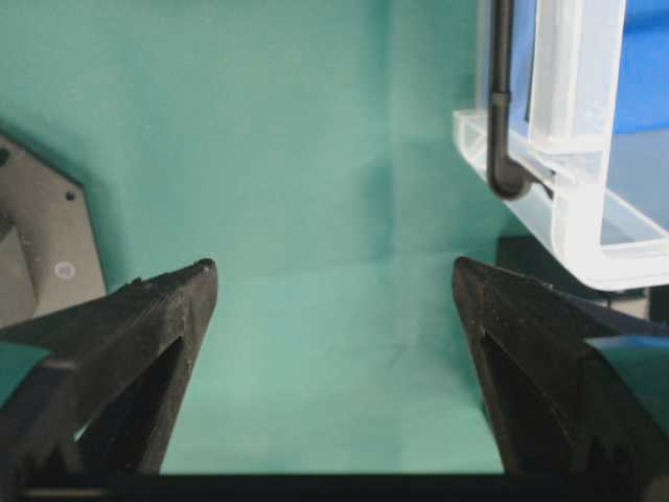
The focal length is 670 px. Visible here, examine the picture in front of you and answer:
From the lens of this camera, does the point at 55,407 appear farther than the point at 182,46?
No

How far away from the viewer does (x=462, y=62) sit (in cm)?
37.9

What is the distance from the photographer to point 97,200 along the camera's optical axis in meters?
0.383

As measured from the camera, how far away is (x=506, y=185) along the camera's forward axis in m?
0.305

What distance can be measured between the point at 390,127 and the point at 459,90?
0.147 ft

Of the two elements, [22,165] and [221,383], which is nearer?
[22,165]

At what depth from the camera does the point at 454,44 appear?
0.374m

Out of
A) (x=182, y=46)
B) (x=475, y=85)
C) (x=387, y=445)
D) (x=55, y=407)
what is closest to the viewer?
(x=55, y=407)

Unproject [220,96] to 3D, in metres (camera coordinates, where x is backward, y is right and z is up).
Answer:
(-0.368, -0.057, 0.082)

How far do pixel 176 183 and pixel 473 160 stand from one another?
0.559 ft

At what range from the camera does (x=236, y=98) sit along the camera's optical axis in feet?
1.212

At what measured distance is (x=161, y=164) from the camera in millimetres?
379

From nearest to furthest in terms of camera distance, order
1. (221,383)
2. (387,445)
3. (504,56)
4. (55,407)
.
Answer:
(55,407) < (504,56) < (221,383) < (387,445)

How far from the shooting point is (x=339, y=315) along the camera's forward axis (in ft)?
1.438

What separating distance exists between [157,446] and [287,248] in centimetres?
28.6

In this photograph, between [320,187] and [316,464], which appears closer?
[320,187]

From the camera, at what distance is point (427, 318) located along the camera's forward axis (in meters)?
0.449

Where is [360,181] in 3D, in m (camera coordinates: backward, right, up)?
(-0.400, 0.022, 0.039)

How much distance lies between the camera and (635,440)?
8.8 centimetres

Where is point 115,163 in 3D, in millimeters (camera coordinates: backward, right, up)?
(-376, -118, 46)

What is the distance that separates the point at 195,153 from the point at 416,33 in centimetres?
14.0

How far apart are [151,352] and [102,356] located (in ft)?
0.071

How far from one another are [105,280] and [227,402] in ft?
0.404
